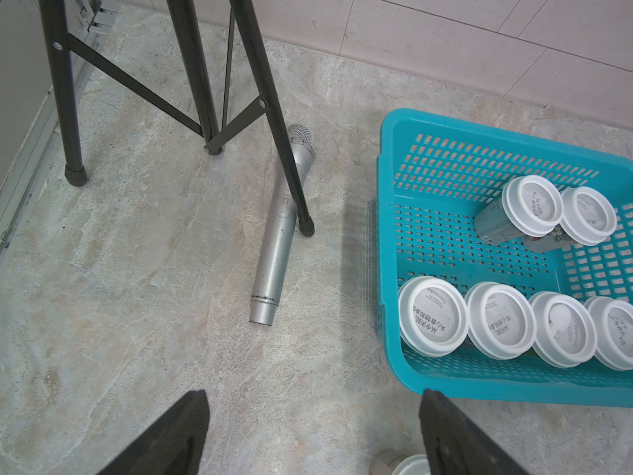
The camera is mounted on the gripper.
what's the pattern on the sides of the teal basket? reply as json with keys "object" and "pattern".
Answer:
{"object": "teal basket", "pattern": "rows of small cut-out holes"}
Find the distance between the point at column 594, row 147 and the grey microphone @ column 279, row 230. (Unit: meters)
Answer:
Roughly 0.59 metres in a straight line.
Estimate how far from the lens the grey microphone @ column 279, row 230 is. (Unit: meters)
Answer:
Close to 0.30 metres.
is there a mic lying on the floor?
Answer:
yes, a silver mic is lying on the floor by the tripod legs.
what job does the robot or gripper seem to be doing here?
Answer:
it looks like it's picking up white-lidded containers and putting them in the basket.
